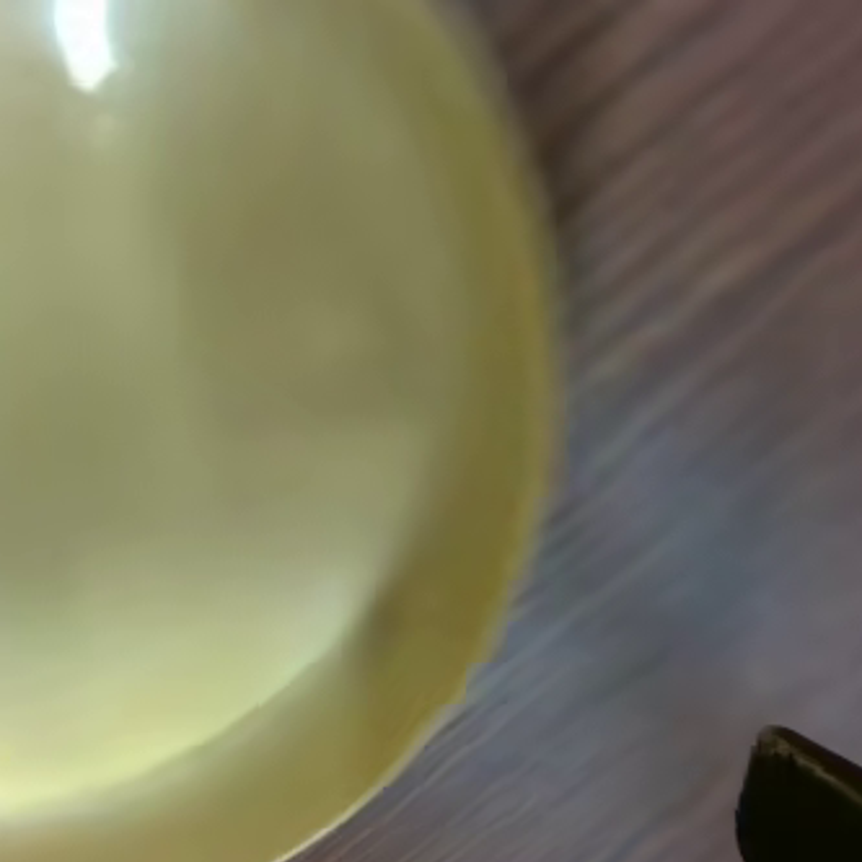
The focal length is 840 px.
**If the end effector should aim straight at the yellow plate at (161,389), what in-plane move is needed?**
2.8 centimetres to the left, then 2.5 centimetres up

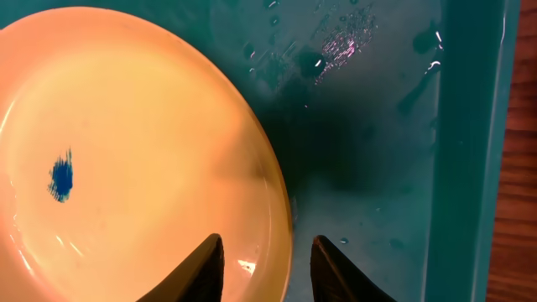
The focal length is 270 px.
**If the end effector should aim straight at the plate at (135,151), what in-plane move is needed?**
6.5 centimetres to the left, then 1.4 centimetres up

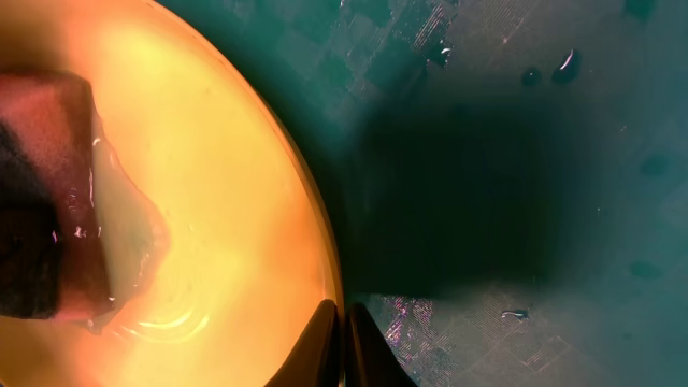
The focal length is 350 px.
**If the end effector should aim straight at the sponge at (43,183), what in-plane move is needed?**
11.1 centimetres to the left, then 2.1 centimetres up

